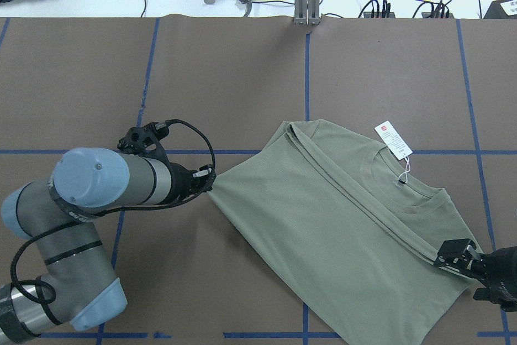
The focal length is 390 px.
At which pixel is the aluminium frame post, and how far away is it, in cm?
(306, 12), 99.1 cm
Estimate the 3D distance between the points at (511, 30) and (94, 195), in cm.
106.2
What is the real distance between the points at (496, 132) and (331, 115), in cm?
39.9
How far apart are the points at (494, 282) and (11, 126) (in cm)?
107.4
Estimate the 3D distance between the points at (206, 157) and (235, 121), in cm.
11.3
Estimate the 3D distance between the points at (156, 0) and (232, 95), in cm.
52.3
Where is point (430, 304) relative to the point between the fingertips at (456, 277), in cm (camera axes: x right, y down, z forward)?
-1.8, 7.1, 9.2
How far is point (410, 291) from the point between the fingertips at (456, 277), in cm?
12.7
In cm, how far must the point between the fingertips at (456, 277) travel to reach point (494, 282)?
13.5
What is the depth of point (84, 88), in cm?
95.0
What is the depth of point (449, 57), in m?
0.997
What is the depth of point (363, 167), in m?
0.882
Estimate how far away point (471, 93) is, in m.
0.965
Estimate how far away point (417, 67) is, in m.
0.986
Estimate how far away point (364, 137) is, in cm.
90.6
